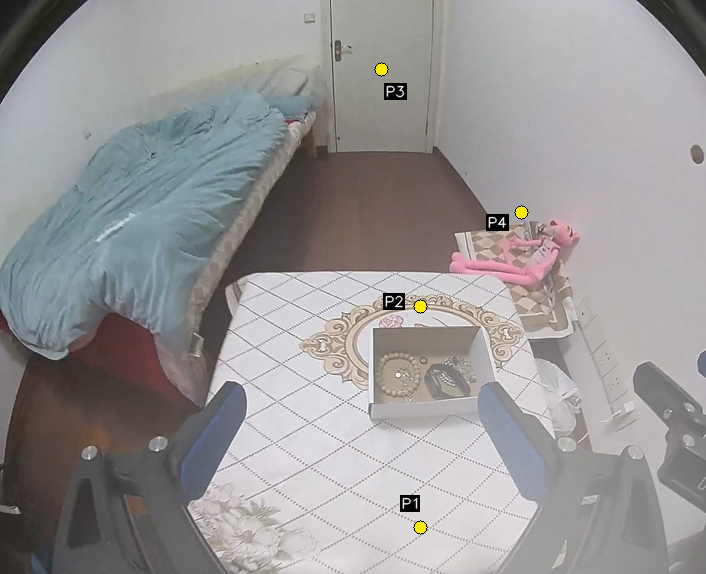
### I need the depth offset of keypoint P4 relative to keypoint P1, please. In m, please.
0.834

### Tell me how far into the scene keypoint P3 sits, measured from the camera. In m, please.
1.812

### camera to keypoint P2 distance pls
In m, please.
0.543

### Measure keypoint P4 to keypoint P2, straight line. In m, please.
0.932

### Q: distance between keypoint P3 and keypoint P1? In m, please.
2.600

